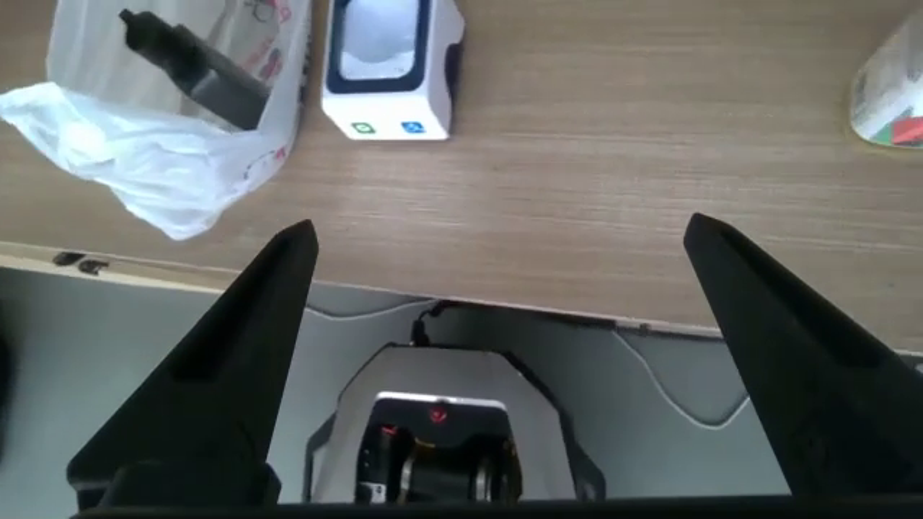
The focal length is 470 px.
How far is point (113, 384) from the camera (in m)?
1.304
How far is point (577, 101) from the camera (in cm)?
36.9
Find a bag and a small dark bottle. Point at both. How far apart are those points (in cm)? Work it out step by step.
Bag: at (120, 156), depth ≈ 32.8 cm
Small dark bottle: at (209, 78), depth ≈ 37.4 cm
Difference across the image ≈ 8.1 cm
Depth difference = 37.4 - 32.8 = 4.6 cm
Total distance = sqrt(difference across the image^2 + depth difference^2) = sqrt(8.1^2 + 4.6^2) = 9.3 cm
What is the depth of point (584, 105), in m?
0.366
